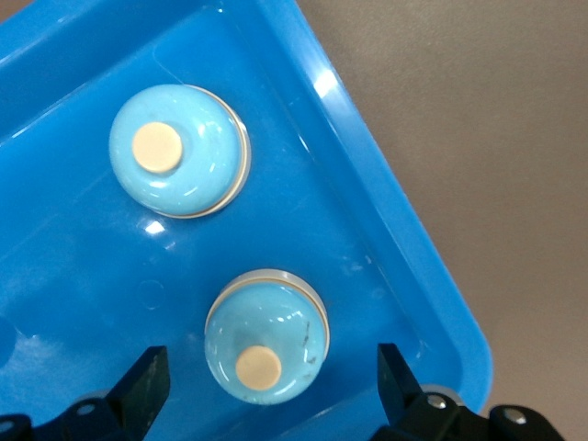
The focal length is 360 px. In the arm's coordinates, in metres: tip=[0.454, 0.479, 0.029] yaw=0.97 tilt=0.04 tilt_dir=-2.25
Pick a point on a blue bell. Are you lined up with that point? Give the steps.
Blue bell: pixel (265, 336)
Spot straight below the gripper: (272, 351)
Offset right in the picture ≈ -0.003 m
Offset up in the picture ≈ 0.009 m
Picture right, in the arm's axes = (cos(yaw), sin(yaw)) = (cos(0.97), sin(0.97)) = (0.565, 0.825)
Picture up, in the arm's axes = (-sin(yaw), cos(yaw)) = (-0.825, 0.565)
Move = offset right × picture right + offset up × picture up = -0.003 × (0.565, 0.825) + 0.009 × (-0.825, 0.565) = (-0.009, 0.003) m
Goal = tip + move = (0.454, 0.479) + (-0.009, 0.003) = (0.445, 0.482) m
Distance to move = √((-0.009)² + 0.003²) = 0.009 m
Lined up (within 0.02 m)? 0.009 < 0.02, so yes
